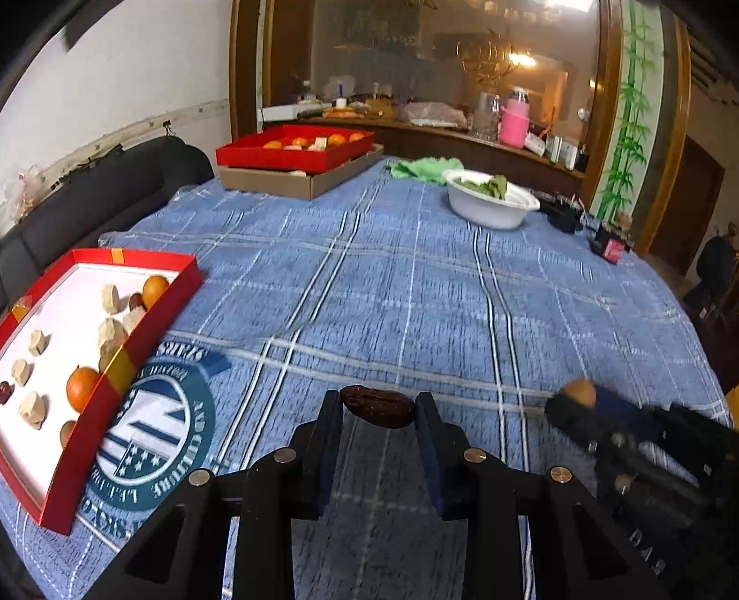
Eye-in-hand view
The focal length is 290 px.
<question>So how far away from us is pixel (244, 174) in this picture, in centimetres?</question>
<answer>41.7 cm</answer>
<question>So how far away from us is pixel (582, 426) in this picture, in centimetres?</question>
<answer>9.3 cm</answer>
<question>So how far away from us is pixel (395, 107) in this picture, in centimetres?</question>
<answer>87.4 cm</answer>
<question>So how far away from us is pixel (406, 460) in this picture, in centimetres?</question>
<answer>13.4 cm</answer>
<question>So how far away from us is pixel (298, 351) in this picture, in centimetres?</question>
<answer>18.7 cm</answer>
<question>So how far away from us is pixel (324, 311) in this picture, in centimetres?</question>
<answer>22.0 cm</answer>
